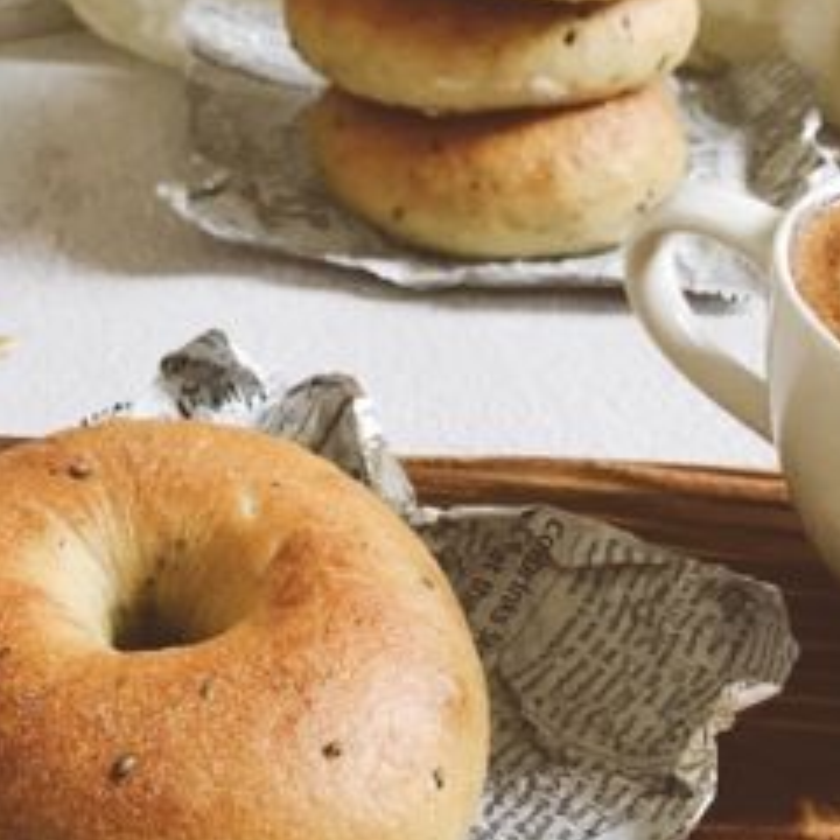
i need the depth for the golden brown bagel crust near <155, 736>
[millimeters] 402 millimeters.
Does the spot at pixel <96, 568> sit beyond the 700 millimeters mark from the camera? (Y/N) N.
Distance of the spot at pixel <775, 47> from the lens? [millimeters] 713 millimeters.
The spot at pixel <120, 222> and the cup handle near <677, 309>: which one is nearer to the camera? The cup handle near <677, 309>.
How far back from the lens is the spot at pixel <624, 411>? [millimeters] 576 millimeters.
